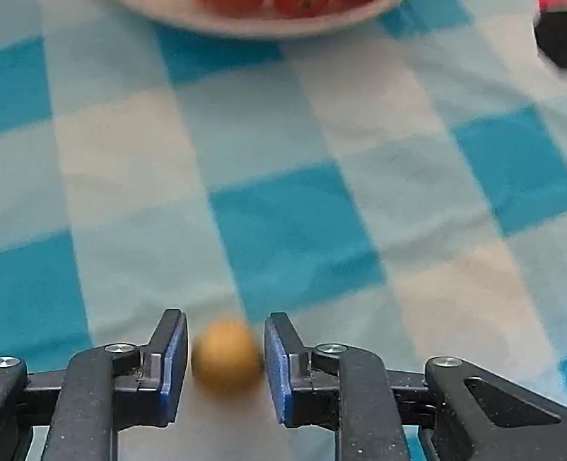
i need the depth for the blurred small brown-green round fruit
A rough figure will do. Approx. 0.16 m
